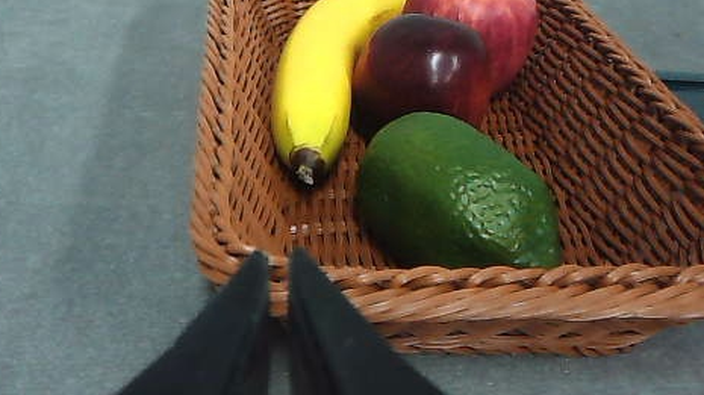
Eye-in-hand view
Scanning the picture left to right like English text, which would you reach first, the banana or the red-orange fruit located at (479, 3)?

the banana

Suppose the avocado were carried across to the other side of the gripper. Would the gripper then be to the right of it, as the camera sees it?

yes

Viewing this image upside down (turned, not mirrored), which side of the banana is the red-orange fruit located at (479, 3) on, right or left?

left

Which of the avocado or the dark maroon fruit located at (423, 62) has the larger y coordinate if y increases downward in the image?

the avocado

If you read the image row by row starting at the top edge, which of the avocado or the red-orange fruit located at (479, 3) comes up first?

the red-orange fruit

